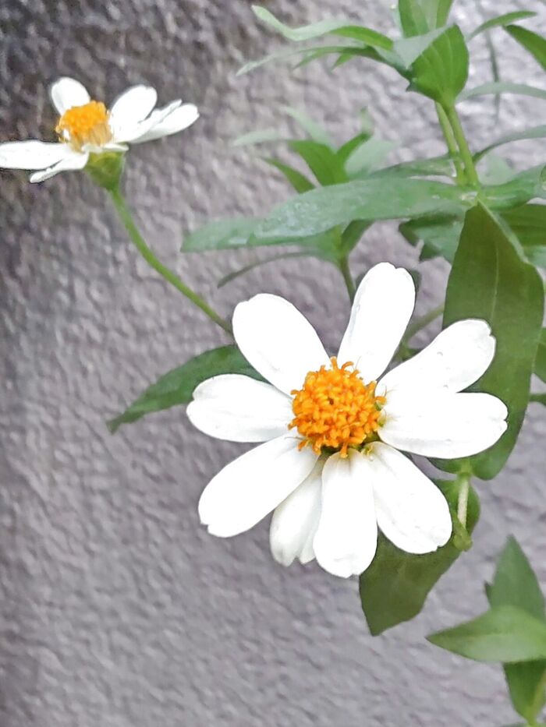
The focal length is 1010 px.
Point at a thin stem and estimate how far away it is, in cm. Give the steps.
Pixel: (157, 264)
Edge pixels: (109, 189), (229, 334)
Apparent size = √((229 - 109)² + (334 - 189)²) = 188 px
True size ≈ 2.7 cm
Distance = focal length · true size / apparent size = 1010 · 2.7 / 188 = 14.5 cm
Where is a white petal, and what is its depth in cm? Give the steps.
Pixel: (345, 517)
Edge pixels: (344, 577), (350, 449)
Apparent size = √((350 - 344)² + (577 - 449)²) = 128 px
True size ≈ 1.4 cm
Distance = focal length · true size / apparent size = 1010 · 1.4 / 128 = 11.0 cm
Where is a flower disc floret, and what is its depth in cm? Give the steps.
Pixel: (336, 409)
Edge pixels: (288, 428), (383, 397)
Apparent size = √((383 - 288)² + (428 - 397)²) = 100 px
True size ≈ 1.2 cm
Distance = focal length · true size / apparent size = 1010 · 1.2 / 100 = 12.1 cm
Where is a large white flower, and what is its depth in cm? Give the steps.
Pixel: (345, 428)
Edge pixels: (207, 524), (487, 326)
Apparent size = √((487 - 207)² + (524 - 326)²) = 343 px
True size ≈ 4.0 cm
Distance = focal length · true size / apparent size = 1010 · 4.0 / 343 = 11.8 cm
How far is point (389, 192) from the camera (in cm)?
12.5
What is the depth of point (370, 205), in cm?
12.3
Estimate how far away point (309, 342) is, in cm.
12.4
